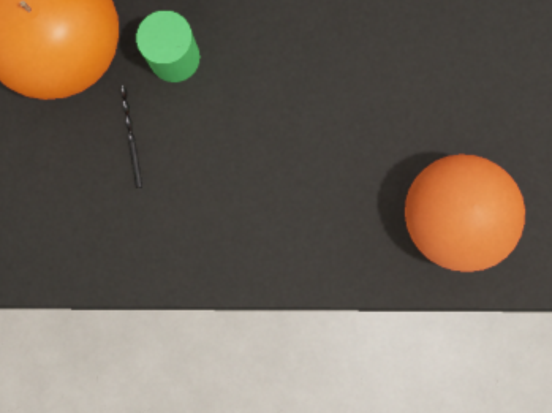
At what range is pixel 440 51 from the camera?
1.489 feet

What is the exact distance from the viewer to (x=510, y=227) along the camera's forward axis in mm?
396

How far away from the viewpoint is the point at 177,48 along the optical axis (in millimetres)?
414

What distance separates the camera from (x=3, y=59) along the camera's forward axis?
398 millimetres

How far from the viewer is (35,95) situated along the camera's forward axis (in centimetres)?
41.8

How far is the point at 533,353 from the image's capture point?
1224 millimetres

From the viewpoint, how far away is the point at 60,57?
39.8cm

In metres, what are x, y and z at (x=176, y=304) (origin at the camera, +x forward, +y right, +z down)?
(0.445, -0.052, 0.050)

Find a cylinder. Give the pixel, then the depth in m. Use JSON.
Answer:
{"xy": [168, 46], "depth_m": 0.415}

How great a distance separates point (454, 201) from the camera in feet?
1.287
